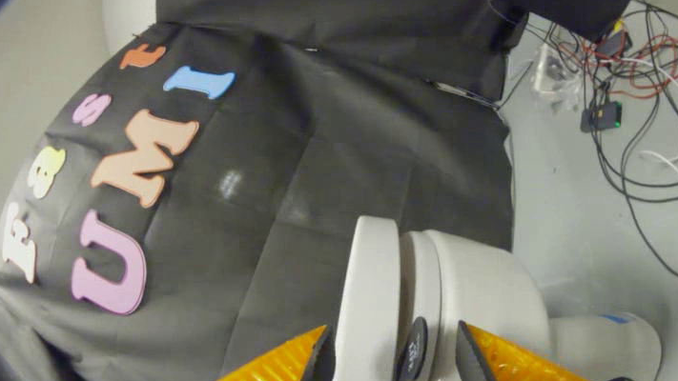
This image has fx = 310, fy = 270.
| lens-to-black cloth wall @ (316, 168) distance (cm) | 88.3 |
| range to the point at (540, 80) (cm) | 64.5 |
| the pale floor @ (592, 235) z-depth (cm) | 43.1 |
| more remote of the point at (215, 148) and the point at (302, 360) | point at (215, 148) |
| more distant of the point at (202, 356) / the point at (192, 148) | point at (192, 148) |
| camera-to-point at (386, 70) distance (cm) | 112.3 |
| the point at (253, 380) depth (from camera) (cm) | 8.2 |
| line length the pale floor @ (592, 235) to the black cloth wall @ (316, 168) (cm) | 71.4 |
